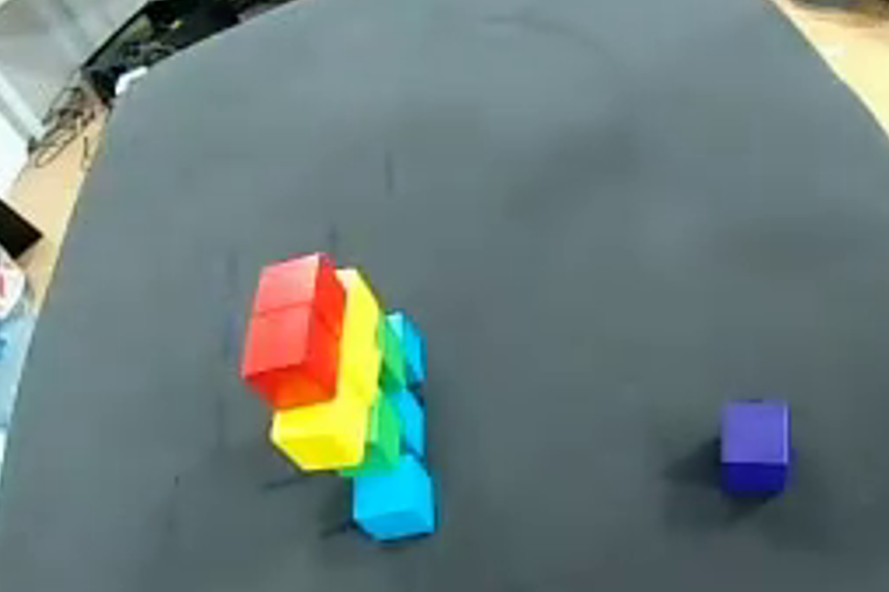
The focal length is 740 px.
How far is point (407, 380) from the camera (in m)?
0.400
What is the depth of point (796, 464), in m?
0.323
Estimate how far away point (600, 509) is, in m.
0.344
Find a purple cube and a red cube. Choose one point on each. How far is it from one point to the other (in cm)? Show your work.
Purple cube: pixel (757, 429), depth: about 30.8 cm
Red cube: pixel (292, 359), depth: about 29.0 cm
Gap in the image plane: about 20.1 cm
Depth gap = 30.8 - 29.0 = 1.8 cm
Distance = sqrt(gap in the image plane^2 + depth gap^2) = sqrt(20.1^2 + 1.8^2) = 20.2 cm
